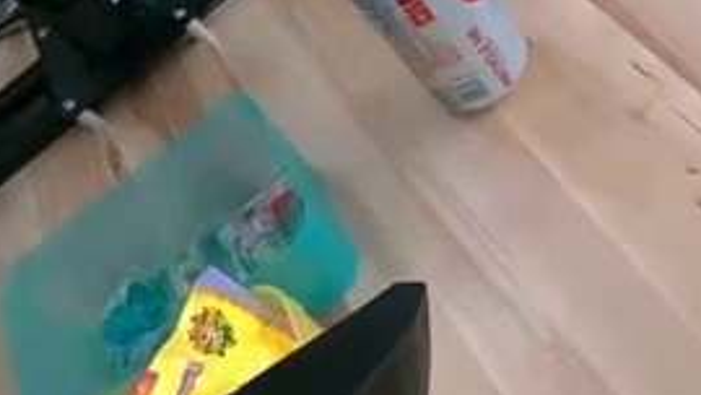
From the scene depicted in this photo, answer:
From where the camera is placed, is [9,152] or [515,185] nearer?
[515,185]

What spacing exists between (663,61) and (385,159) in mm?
177

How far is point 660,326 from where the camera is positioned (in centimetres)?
37.8

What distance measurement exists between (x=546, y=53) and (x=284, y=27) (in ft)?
0.72

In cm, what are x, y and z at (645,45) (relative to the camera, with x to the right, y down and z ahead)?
(16.7, -8.7, 45.5)

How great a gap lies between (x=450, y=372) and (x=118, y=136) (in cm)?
35.5

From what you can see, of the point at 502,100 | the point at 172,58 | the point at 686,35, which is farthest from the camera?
the point at 172,58

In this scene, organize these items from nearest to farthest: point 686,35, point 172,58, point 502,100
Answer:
point 686,35, point 502,100, point 172,58

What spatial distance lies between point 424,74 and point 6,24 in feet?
1.71

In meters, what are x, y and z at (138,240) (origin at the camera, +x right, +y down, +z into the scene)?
(-0.124, 0.026, 0.554)

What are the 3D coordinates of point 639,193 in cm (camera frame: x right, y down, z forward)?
(14.9, -0.2, 41.5)

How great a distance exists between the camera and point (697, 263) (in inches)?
14.99

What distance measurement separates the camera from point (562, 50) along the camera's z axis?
1.594ft

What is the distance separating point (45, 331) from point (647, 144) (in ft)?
1.19

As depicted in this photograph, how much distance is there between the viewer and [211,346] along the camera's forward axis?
1.380 ft

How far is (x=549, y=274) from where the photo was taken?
423 millimetres

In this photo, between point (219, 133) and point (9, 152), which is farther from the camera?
point (9, 152)

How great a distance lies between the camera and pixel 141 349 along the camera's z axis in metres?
0.54

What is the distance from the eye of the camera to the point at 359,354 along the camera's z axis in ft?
0.28

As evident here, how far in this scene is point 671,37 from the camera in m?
0.45

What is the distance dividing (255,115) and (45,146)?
0.27 m

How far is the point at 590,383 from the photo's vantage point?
0.39 meters
